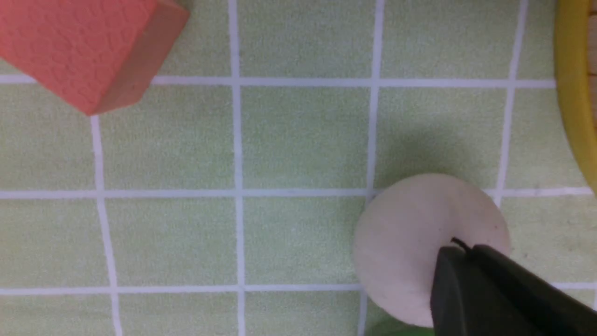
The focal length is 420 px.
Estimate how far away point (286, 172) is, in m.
0.15
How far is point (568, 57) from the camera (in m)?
0.14
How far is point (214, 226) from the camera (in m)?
0.15
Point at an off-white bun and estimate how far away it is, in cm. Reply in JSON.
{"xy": [432, 209], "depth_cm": 12.2}
